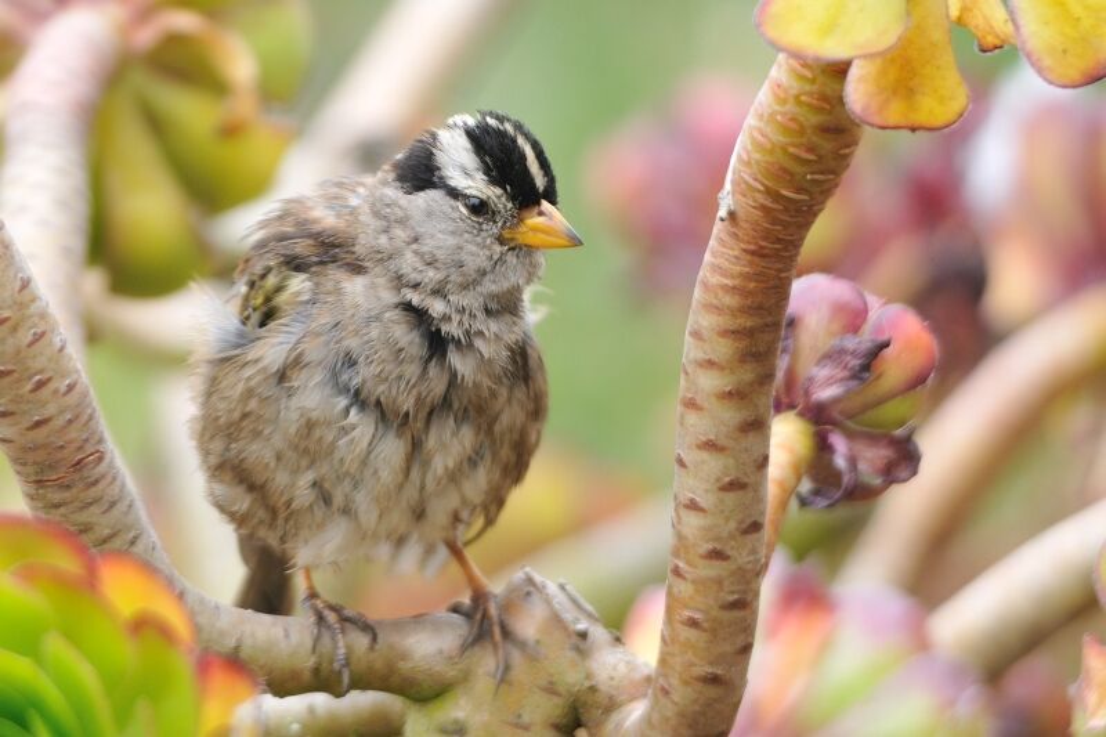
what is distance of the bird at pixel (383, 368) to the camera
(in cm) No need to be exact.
Roughly 46 cm.
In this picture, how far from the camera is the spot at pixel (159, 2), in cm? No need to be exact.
48 cm.
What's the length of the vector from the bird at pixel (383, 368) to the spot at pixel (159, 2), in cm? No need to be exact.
About 8 cm apart.
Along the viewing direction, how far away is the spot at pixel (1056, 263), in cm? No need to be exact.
I'd say 51 cm.
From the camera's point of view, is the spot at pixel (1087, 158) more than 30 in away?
nope
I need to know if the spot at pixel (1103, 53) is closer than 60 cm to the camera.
yep
